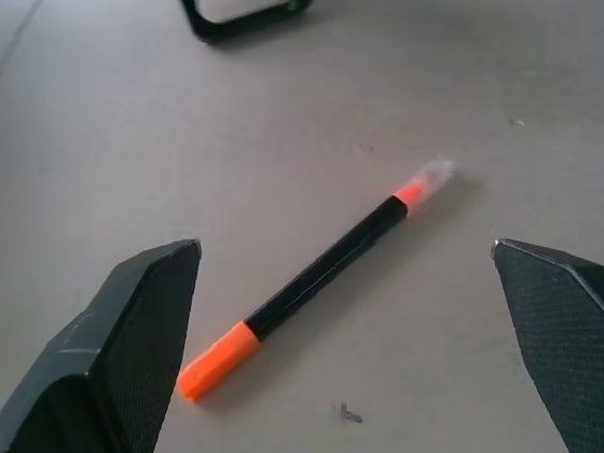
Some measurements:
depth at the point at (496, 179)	18 cm
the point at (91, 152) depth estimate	20 cm
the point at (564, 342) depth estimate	7 cm
